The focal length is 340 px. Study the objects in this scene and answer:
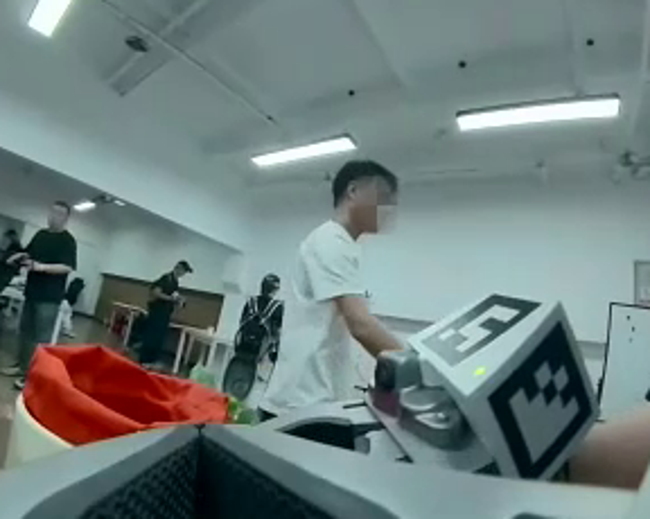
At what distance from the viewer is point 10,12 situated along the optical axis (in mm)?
1932

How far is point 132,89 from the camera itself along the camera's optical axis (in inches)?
126.16

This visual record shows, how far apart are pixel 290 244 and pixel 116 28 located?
351.6 centimetres

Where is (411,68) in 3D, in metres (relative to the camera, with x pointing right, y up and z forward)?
(0.876, 1.693, 3.029)

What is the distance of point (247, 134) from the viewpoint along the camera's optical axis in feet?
13.78

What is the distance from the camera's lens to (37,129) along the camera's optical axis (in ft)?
8.49

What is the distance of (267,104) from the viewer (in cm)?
371.5

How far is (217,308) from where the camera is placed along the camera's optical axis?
4997mm

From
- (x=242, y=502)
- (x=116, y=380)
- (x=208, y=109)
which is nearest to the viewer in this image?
(x=242, y=502)

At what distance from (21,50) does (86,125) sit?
1132 millimetres

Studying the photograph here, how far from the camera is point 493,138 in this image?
350.1cm

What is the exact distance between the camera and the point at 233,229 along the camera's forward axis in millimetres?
5056

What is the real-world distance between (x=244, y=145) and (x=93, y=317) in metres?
3.68

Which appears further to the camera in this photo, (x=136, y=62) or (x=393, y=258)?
(x=393, y=258)

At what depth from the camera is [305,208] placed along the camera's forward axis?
5011mm

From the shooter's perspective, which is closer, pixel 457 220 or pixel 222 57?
pixel 222 57

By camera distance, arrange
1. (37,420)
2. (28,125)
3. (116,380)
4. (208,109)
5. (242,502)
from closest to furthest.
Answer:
(242,502), (37,420), (116,380), (28,125), (208,109)

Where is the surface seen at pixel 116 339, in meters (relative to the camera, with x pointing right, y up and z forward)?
(-3.093, -1.283, 4.443)

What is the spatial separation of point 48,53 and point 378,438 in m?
4.38

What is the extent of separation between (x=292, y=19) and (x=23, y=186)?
4.33m

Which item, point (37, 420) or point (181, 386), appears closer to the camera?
point (37, 420)

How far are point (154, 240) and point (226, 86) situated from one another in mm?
3194

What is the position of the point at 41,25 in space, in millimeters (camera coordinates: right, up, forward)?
(-1934, 1834, 1632)
